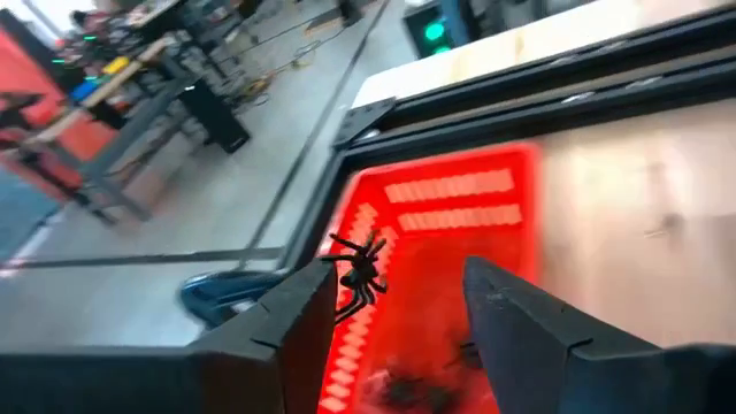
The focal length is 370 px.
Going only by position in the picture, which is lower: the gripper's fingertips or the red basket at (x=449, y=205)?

The gripper's fingertips are lower in the picture.

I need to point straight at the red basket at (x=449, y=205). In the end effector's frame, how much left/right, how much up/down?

Shift 3.9 cm to the right and 2.2 cm down.

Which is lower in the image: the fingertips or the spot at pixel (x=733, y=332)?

The spot at pixel (x=733, y=332) is lower in the image.

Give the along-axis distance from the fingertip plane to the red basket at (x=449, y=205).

12.6 cm more.

